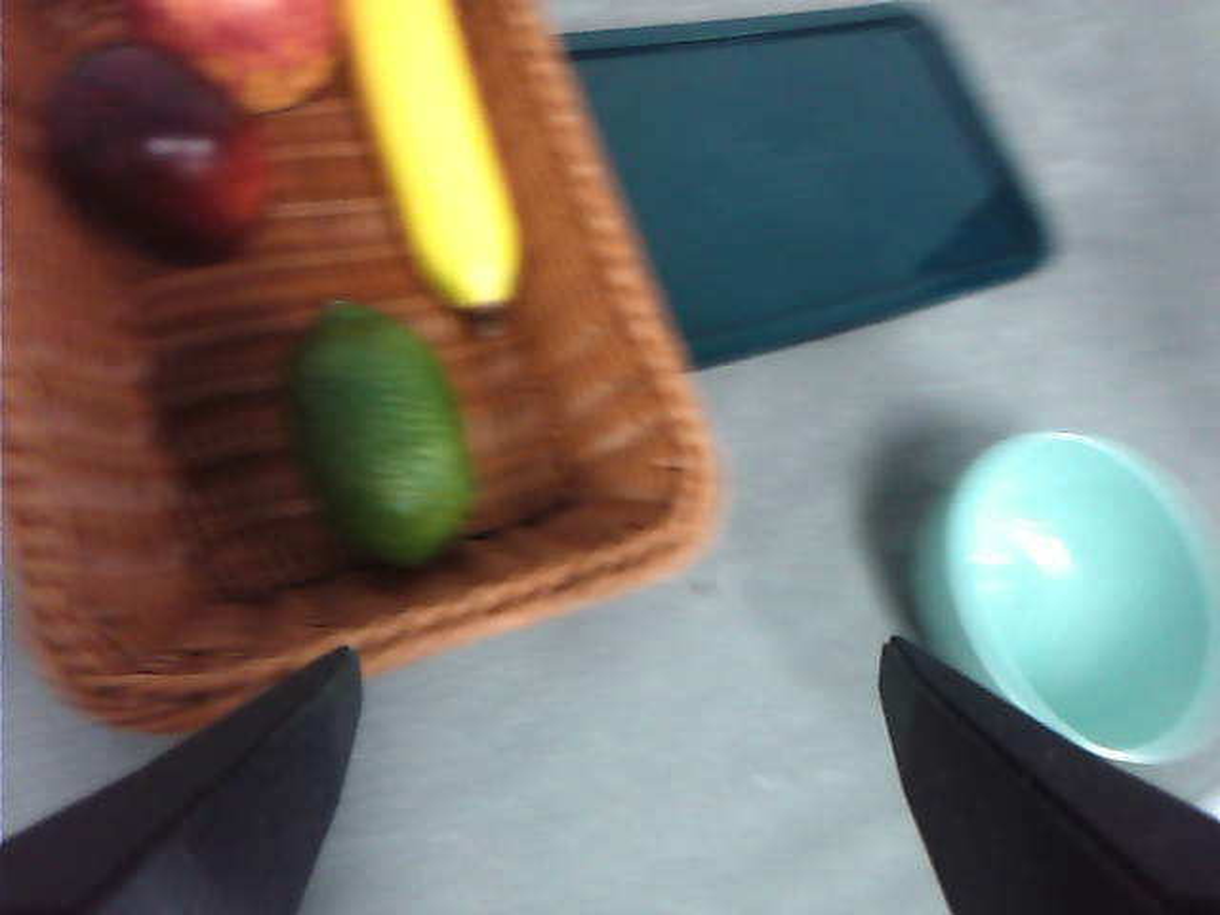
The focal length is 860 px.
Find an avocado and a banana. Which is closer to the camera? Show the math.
Avocado: pixel (382, 435), depth ≈ 25.9 cm
Banana: pixel (435, 143), depth ≈ 30.3 cm
Depths: 25.9 < 30.3
Answer: avocado
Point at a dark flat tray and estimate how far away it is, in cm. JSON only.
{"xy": [799, 172], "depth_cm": 40.5}
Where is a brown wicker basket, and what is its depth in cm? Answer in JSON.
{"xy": [630, 460], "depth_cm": 30.3}
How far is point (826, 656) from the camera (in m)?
0.34
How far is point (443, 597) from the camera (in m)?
0.25
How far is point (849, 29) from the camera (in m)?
0.44
